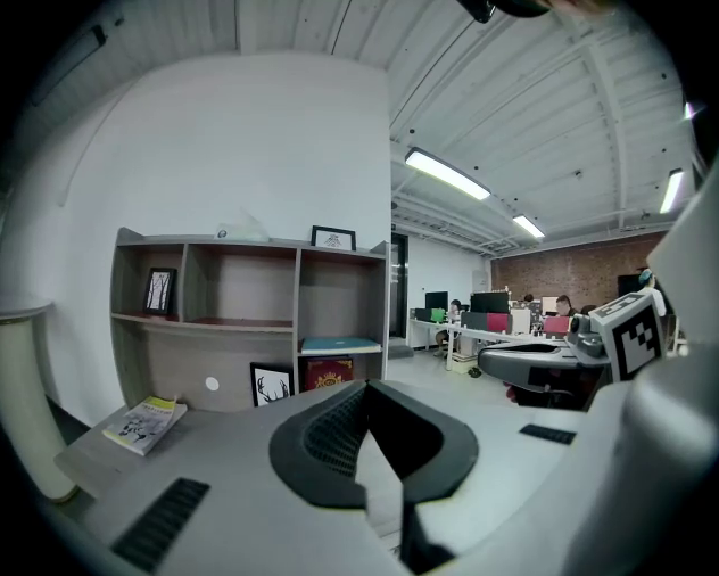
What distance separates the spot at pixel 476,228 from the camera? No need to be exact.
321 cm
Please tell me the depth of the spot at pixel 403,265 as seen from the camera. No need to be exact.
364 cm
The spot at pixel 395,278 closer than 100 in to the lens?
No
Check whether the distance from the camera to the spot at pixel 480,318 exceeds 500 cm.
No
